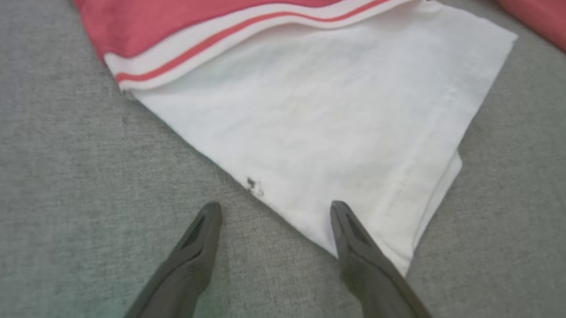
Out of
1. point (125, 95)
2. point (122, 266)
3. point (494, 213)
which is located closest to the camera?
point (122, 266)

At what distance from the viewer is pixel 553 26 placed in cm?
19.3

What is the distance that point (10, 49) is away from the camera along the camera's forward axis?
0.326 feet

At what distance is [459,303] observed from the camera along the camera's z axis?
0.347 ft

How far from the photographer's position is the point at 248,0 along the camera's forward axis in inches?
5.26

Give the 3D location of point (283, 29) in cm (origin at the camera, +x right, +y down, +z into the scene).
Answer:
(0.0, -5.9, 13.2)

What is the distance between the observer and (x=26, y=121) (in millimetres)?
90

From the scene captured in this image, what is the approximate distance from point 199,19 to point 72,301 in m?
0.115

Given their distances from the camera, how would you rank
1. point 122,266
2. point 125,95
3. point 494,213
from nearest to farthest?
point 122,266
point 125,95
point 494,213

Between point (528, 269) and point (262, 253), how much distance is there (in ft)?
0.409

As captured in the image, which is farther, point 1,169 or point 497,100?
point 497,100

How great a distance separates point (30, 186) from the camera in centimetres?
8.3

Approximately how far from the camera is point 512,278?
117 millimetres

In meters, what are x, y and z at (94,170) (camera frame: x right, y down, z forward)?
(-0.063, 0.004, 0.090)

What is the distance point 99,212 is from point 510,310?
16.7 centimetres

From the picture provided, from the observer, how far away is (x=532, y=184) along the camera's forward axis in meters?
0.139

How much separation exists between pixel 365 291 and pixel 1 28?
0.161 metres

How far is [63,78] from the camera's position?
10.0cm

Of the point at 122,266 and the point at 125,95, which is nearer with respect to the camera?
the point at 122,266

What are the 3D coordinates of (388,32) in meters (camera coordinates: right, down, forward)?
(0.053, -0.064, 0.146)

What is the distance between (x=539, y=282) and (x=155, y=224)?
0.168 meters

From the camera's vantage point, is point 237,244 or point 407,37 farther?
point 407,37

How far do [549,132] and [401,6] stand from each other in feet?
0.367
